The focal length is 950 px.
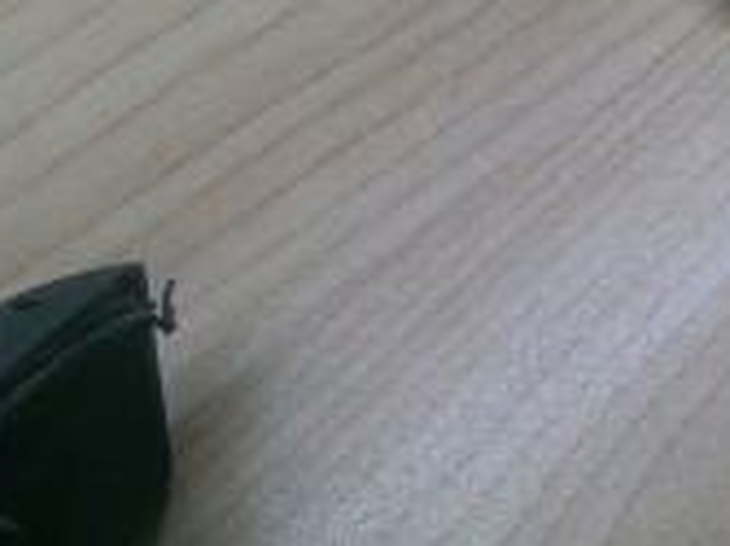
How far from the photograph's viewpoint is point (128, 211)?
115 mm

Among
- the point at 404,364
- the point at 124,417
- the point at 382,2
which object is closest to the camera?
the point at 124,417

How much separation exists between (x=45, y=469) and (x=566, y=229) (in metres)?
0.059

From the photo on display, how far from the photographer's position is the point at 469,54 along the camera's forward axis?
117mm

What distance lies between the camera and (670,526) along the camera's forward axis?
9.1 cm

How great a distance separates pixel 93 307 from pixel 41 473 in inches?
0.55

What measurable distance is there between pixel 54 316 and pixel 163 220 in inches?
1.47

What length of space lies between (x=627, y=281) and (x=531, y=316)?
0.011 metres

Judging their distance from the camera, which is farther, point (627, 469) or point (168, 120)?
point (168, 120)

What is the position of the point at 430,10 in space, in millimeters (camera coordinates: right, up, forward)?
(9, 34, 121)

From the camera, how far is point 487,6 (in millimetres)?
120

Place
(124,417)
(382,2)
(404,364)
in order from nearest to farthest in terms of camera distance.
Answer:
(124,417) → (404,364) → (382,2)

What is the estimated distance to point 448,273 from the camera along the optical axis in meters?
0.105

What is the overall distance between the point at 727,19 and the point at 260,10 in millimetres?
60

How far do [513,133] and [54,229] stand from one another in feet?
0.176

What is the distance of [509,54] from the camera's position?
116 mm

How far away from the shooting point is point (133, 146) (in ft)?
0.389

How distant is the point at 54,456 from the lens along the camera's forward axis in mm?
73

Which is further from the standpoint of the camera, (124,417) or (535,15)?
(535,15)

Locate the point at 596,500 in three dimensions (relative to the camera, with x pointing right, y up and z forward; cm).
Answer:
(2.3, -2.3, 9.3)

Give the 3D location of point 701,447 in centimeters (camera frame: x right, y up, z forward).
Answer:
(3.4, -1.8, 9.3)

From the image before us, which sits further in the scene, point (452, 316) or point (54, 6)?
point (54, 6)

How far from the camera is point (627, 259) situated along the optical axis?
0.103m
